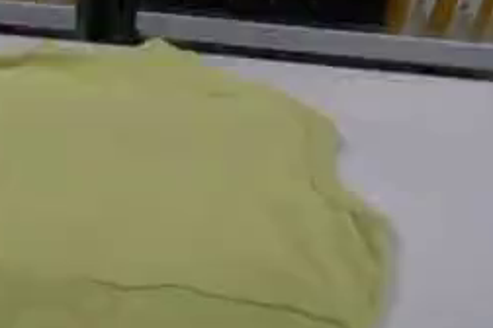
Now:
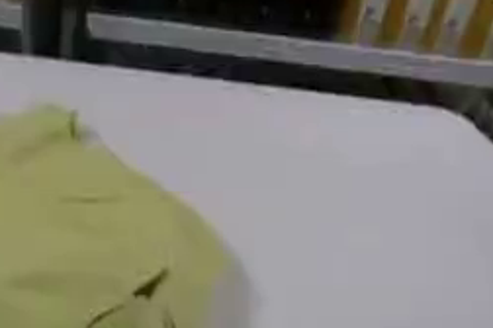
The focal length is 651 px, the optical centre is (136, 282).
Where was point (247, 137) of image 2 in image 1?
[343, 113]
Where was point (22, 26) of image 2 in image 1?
[74, 26]
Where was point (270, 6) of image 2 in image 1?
[319, 0]
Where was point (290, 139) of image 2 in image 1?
[385, 114]
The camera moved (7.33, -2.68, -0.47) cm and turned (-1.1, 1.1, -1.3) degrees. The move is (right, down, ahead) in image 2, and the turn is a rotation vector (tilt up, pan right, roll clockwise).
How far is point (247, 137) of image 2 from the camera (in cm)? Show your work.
In image 1: (343, 113)
Lens distortion: small
Corrected for the turn = (343, 113) rotated by (1.1, -1.1, 1.3) degrees = (334, 105)
Disparity in x = 334 − 247 = 87 px
Pixels from centre = 334 − 136 = 198 px
Depth = (focal length × move right − pixels from centre × move ahead) ÷ disparity = (651 × 7.33 − 198 × (-0.47)) ÷ 87 = (4771.83 − (-93.06)) ÷ 87 = 4864.89 ÷ 87 = 55.9 cm
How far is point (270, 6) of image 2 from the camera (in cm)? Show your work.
In image 1: (319, 0)
Lens distortion: small
Corrected for the turn = (319, 0) rotated by (1.1, -1.1, 1.3) degrees = (314, -9)
Disparity in x = 314 − 270 = 44 px
Pixels from centre = 314 − 136 = 178 px
Depth = (focal length × move right − pixels from centre × move ahead) ÷ disparity = (651 × 7.33 − 178 × (-0.47)) ÷ 44 = (4771.83 − (-83.66)) ÷ 44 = 4855.49 ÷ 44 = 110.4 cm
